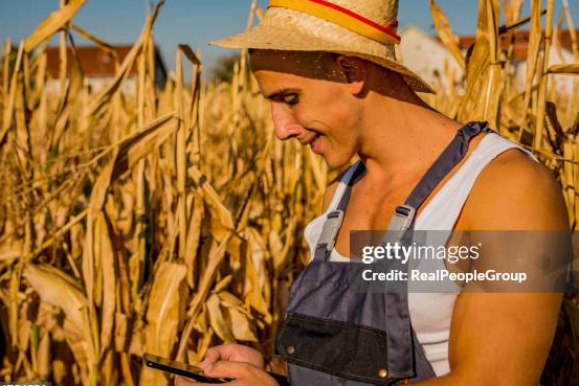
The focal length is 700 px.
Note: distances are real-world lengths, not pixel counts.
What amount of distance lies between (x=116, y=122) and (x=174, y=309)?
81 centimetres

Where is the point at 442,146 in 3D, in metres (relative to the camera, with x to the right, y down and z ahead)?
(0.25, -0.07, 1.14)

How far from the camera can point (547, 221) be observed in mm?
925

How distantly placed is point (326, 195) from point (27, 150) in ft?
2.87

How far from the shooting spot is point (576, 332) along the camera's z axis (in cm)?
155

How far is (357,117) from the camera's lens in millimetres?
1140

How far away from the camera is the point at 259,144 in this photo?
9.19 feet

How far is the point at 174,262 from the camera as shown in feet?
5.39

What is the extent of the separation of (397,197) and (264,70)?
308 mm

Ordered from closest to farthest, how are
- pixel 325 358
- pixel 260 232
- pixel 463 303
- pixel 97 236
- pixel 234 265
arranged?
pixel 463 303, pixel 325 358, pixel 97 236, pixel 234 265, pixel 260 232

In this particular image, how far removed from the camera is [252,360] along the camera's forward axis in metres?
1.28

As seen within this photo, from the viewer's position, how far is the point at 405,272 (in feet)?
3.40

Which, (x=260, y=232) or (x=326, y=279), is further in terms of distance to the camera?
(x=260, y=232)

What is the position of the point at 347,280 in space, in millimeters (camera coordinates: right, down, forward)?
(95, 145, 1159)

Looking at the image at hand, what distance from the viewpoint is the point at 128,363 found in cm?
177

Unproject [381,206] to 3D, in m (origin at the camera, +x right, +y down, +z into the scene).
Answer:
(0.16, 0.02, 1.23)

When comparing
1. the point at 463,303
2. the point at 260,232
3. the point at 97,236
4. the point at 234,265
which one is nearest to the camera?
the point at 463,303

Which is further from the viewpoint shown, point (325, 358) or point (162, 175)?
point (162, 175)

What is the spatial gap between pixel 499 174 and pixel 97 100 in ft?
3.93

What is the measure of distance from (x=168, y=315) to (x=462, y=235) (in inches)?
33.5

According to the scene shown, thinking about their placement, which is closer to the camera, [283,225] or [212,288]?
[212,288]

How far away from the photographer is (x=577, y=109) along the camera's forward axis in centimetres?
188

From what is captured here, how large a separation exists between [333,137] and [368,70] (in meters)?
0.12
